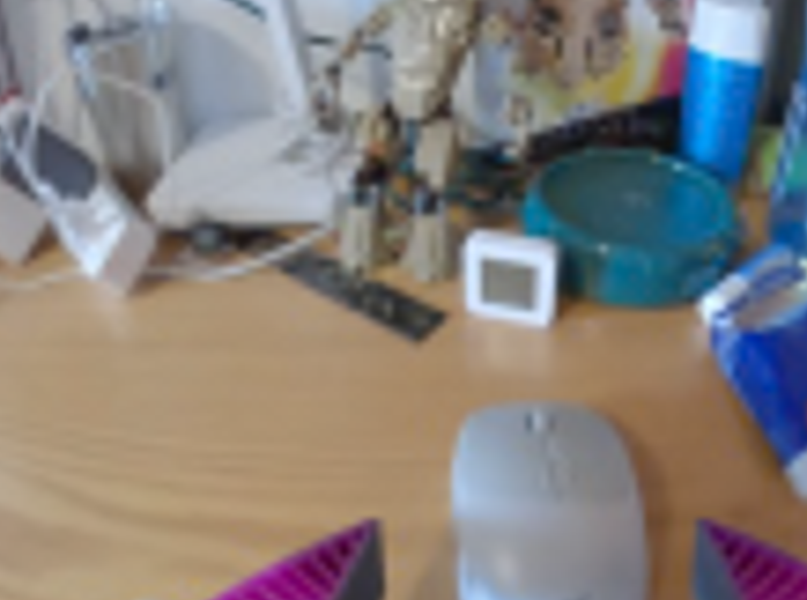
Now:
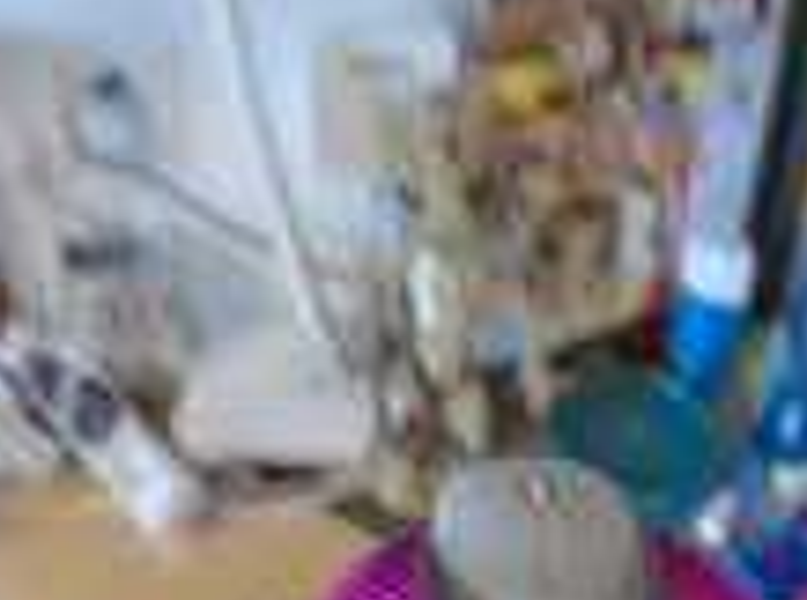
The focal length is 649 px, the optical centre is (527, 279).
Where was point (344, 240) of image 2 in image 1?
[345, 25]
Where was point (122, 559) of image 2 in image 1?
[68, 321]
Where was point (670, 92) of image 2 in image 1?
out of view
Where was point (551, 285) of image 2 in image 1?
[550, 53]
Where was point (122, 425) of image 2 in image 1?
[97, 191]
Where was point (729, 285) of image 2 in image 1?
[741, 38]
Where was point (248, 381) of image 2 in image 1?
[233, 159]
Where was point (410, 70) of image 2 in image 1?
out of view
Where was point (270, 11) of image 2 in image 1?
out of view
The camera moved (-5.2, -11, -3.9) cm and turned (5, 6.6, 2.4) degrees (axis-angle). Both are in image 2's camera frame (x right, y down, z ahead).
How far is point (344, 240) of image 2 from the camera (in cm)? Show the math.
Same point in image 1: (345, 25)
Lens distortion: too large to triangulate
Estimated depth ≈ 46.2 cm
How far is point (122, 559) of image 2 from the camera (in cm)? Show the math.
Same point in image 1: (68, 321)
Lens distortion: too large to triangulate
Estimated depth ≈ 31.3 cm
